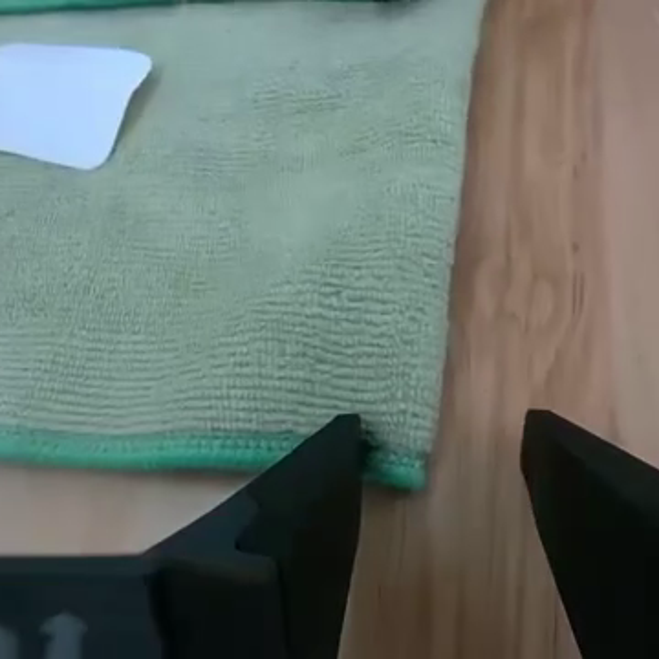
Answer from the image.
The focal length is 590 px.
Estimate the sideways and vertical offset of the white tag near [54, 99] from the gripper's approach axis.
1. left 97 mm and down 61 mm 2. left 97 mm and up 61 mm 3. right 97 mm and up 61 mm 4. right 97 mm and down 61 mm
2
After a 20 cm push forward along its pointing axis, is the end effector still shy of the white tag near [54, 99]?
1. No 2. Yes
1
